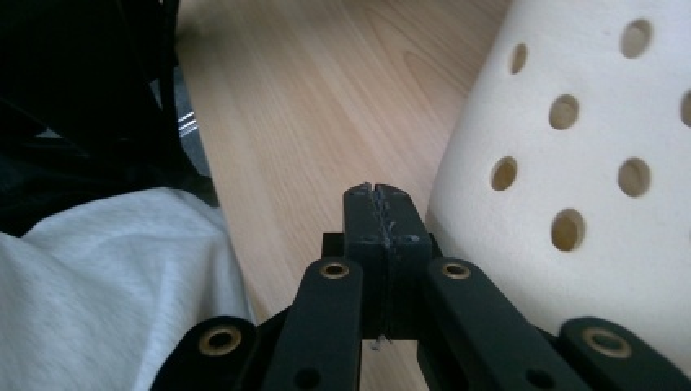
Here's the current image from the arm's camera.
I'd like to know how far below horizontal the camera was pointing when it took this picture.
60 degrees
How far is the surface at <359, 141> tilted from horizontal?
0 degrees
